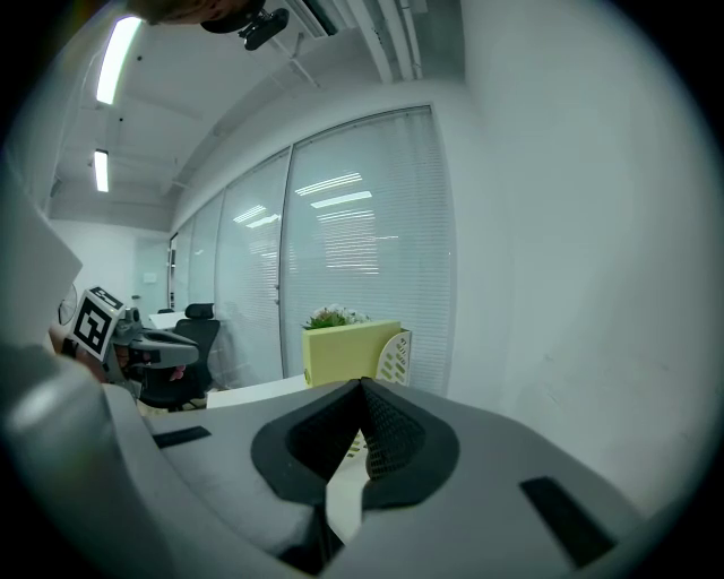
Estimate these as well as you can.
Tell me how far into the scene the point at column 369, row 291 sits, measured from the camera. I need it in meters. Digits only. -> 0.940
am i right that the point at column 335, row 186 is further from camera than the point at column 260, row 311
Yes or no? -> no
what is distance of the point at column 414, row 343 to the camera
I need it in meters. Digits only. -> 0.848
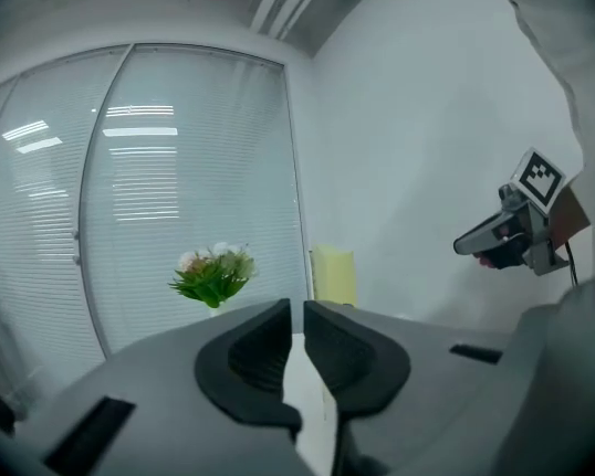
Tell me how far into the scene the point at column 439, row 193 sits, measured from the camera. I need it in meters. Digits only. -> 0.573
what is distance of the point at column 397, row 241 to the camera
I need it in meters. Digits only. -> 0.761
